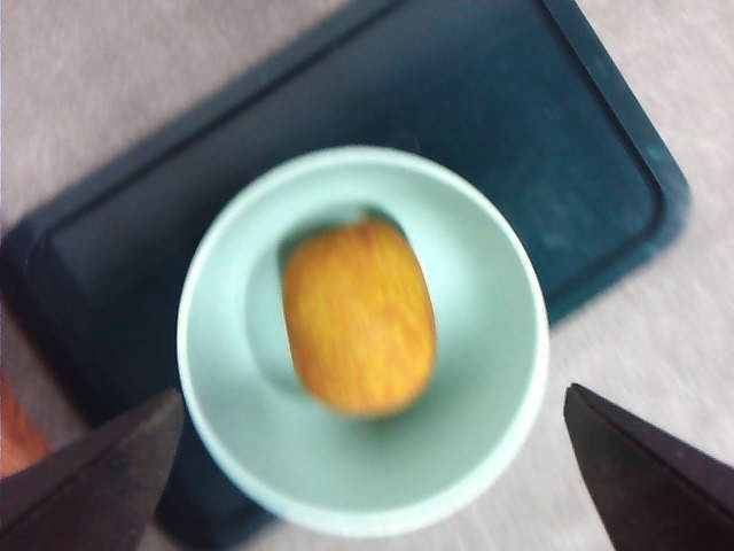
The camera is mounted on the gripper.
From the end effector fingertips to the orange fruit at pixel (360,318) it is 6.3cm.
